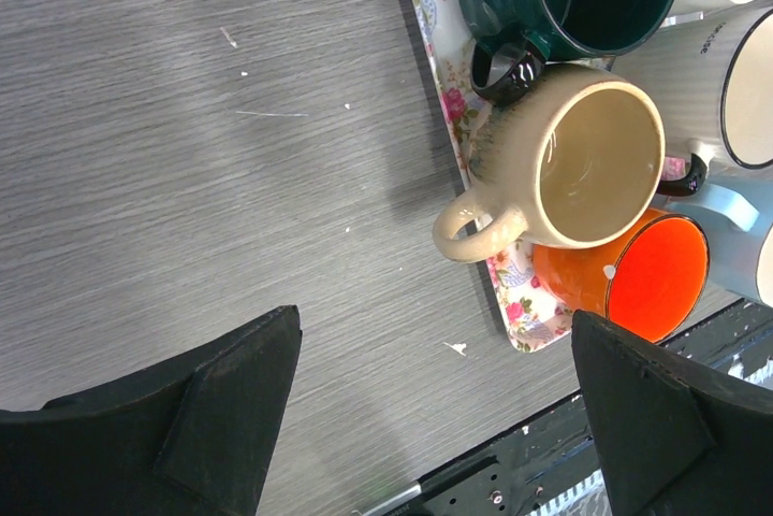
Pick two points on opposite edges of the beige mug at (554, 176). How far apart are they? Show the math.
Real size: about 10.2 cm
Endpoints: (474, 141), (640, 215)
Size in the image = sqrt((640 - 474)^2 + (215 - 141)^2) = 182 px
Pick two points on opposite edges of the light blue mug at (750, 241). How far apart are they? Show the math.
Real size: about 7.8 cm
Endpoints: (745, 297), (756, 178)
Size in the image = sqrt((756 - 745)^2 + (297 - 178)^2) = 120 px
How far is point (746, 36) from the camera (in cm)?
24.0
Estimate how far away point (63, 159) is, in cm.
22.1
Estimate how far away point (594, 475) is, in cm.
46.6
